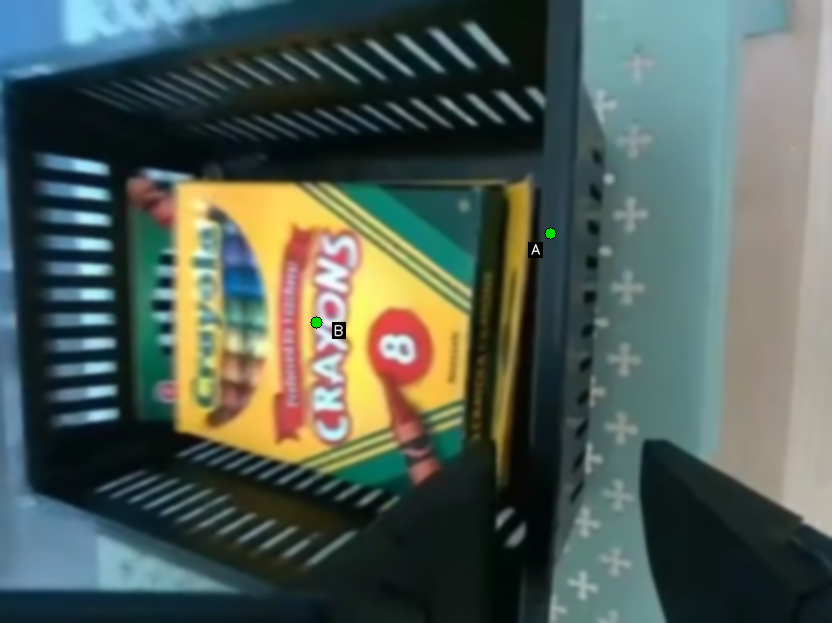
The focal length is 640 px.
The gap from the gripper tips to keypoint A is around 4.1 cm.
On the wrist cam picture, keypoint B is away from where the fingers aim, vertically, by 1.1 cm up.
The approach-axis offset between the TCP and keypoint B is 5.1 cm.
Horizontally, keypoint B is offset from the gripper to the left.
